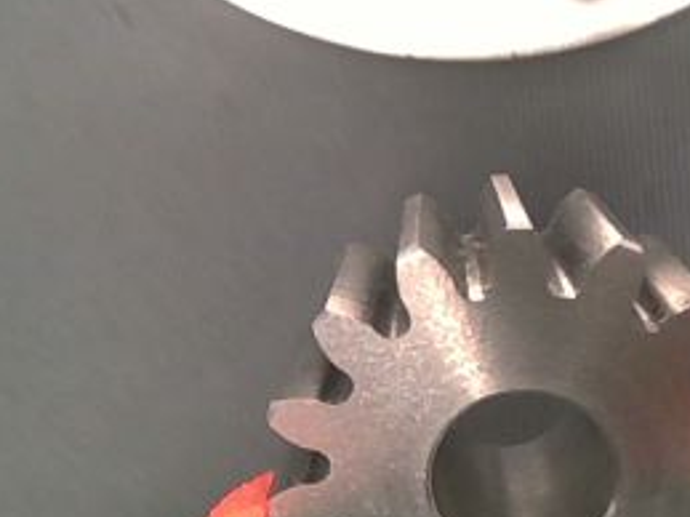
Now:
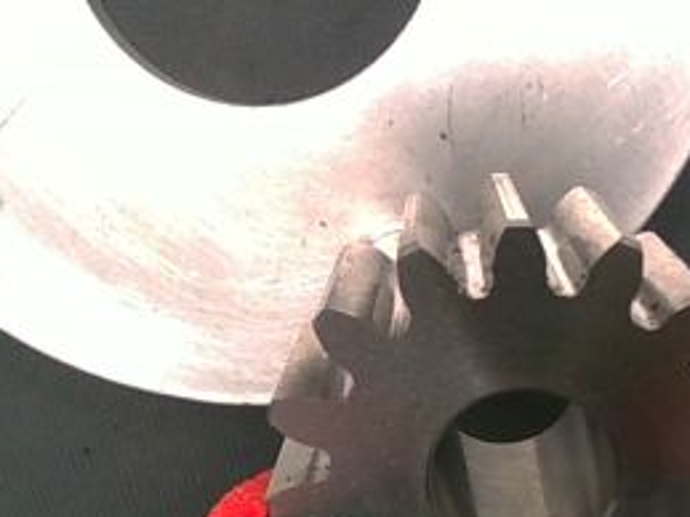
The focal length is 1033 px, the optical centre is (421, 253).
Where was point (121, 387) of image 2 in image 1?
[269, 36]
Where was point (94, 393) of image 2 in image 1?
[240, 40]
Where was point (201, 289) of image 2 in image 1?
out of view
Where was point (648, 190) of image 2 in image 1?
out of view
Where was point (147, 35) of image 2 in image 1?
out of view
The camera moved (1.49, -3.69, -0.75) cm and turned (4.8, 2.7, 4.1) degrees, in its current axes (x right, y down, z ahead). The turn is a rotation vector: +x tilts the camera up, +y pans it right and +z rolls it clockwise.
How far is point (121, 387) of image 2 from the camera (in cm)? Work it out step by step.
In image 1: (269, 36)
Lens distortion: small
Without the rotation = (269, 36) rotated by (-4.8, -2.7, -4.1) degrees = (209, 137)
Disparity in y = 137 - 387 = -250 px
Pixels from centre = 137 - 253 = -116 px
Depth = (focal length · move down - pixels from centre · move ahead) / disparity = (1033 · (-3.69) - (-116) · (-0.75)) / (-250) = (-3811.77 - 87) / (-250) = -3898.77 / (-250) = 15.6 cm
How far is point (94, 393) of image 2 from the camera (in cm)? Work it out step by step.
In image 1: (240, 40)
Lens distortion: small
Without the rotation = (240, 40) rotated by (-4.8, -2.7, -4.1) degrees = (180, 142)
Disparity in y = 142 - 393 = -251 px
Pixels from centre = 142 - 253 = -111 px
Depth = (focal length · move down - pixels from centre · move ahead) / disparity = (1033 · (-3.69) - (-111) · (-0.75)) / (-251) = (-3811.77 - 83.25) / (-251) = -3895.02 / (-251) = 15.5 cm
